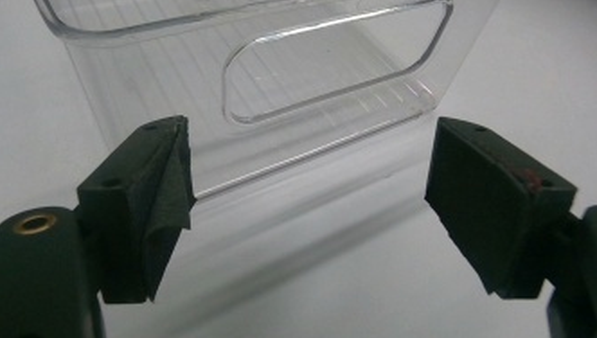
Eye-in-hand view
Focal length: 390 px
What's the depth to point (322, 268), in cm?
About 14.4 centimeters from the camera.
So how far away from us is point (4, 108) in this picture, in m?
Estimated at 0.165 meters.
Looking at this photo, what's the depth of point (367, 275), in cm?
Maybe 14.5 centimeters.
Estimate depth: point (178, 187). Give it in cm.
Close to 9.3 centimeters.
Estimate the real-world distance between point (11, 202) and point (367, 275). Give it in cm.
I'd say 13.4 centimeters.
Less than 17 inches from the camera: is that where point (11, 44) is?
yes
